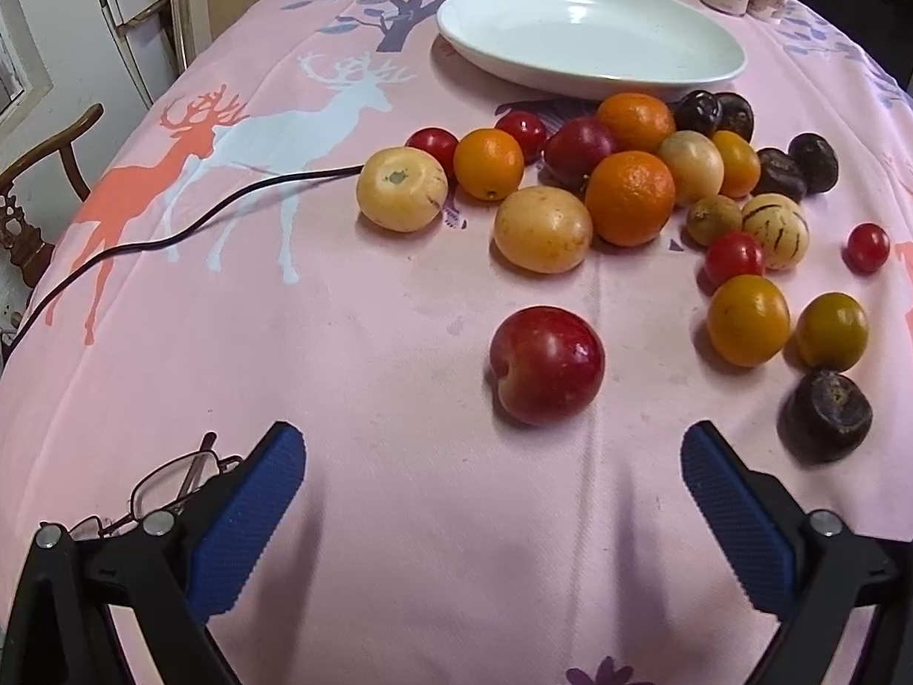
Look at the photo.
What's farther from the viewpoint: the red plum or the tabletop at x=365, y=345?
the tabletop
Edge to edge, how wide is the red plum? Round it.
4 cm
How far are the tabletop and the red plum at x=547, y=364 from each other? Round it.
8 cm
